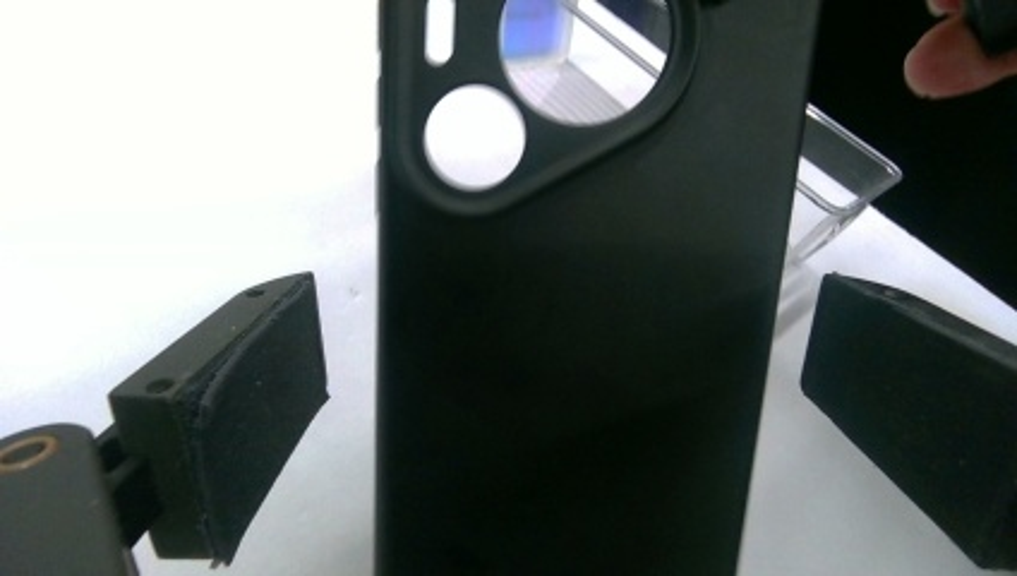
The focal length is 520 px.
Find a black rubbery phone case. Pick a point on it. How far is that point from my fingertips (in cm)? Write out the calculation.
Where the fingertips would meet: at (555, 297), depth ≈ 11.2 cm
Black rubbery phone case: at (581, 282), depth ≈ 9.5 cm
Forward = object depth - fingertip depth = 9.5 - 11.2 = -1.7 cm
Right of the fingertips ≈ 0.3 cm
Down from the fingertips ≈ -0.3 cm
Straight-line distance = √(forward² + right² + down²) = √((-1.7)² + 0.3² + (-0.3)²) = 1.8 cm
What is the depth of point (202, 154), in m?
0.232
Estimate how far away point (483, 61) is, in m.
0.088
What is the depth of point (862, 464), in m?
0.232
